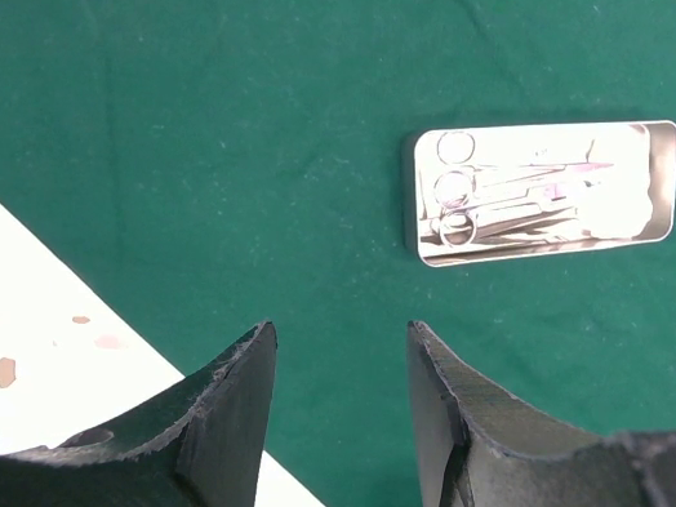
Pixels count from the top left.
the depth at the spot at (118,89)?
A) 6.4 cm
B) 29.5 cm
C) 13.8 cm
B
the depth at the spot at (566,240)?
A) 36.4 cm
B) 170.0 cm
C) 78.7 cm
D) 16.9 cm
A
the depth at the spot at (249,445)?
A) 11.0 cm
B) 5.3 cm
A
the depth at the spot at (351,466)?
A) 37.5 cm
B) 25.3 cm
A
